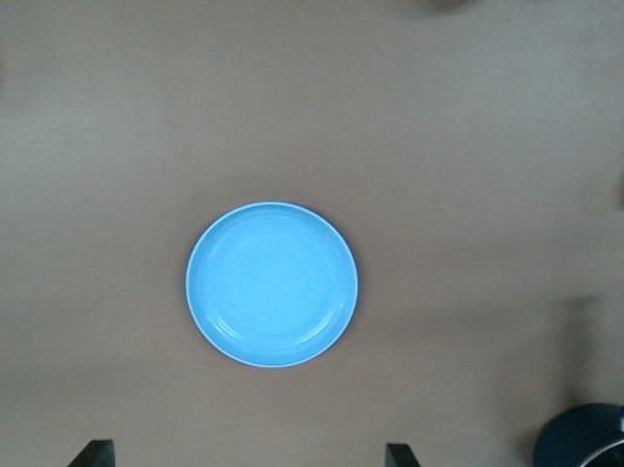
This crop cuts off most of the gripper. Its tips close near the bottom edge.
(1) how far in front of the tool tip is the blue plate seen at (271, 283), along the approach
a) 0.392 m
b) 0.192 m
Solution: a)
(2) Relative to the claw's center line in the wrist camera, how far up or down is the blue plate seen at (271, 283)?
Solution: 0.019 m up
